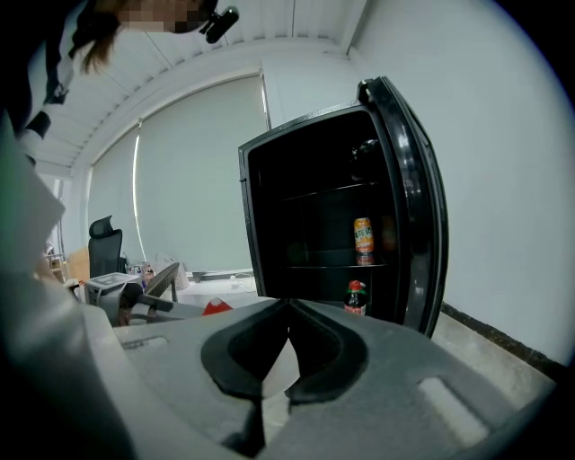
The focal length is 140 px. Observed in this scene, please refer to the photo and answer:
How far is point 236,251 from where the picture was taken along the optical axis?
1.082 meters

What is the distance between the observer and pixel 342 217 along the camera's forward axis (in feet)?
1.737

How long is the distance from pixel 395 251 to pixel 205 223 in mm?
1263

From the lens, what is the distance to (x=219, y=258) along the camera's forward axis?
1092 millimetres

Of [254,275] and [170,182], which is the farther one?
[170,182]

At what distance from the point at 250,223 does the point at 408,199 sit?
342mm

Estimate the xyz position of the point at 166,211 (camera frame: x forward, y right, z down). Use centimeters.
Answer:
(106.9, -120.1, -20.1)

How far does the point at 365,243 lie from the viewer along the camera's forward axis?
0.402 m

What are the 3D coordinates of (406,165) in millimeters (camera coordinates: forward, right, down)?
(159, 184, -103)

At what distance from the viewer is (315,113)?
24.4cm

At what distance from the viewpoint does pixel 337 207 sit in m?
0.534

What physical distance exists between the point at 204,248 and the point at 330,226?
3.537 ft

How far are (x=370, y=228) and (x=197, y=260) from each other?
52.63 inches

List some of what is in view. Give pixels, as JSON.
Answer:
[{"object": "plate", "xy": [280, 370]}]

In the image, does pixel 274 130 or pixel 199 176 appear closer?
pixel 274 130

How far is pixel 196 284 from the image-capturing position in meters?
1.088

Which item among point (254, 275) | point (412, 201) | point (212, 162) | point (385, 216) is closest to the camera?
point (412, 201)

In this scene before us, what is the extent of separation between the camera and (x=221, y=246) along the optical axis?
3.554 feet
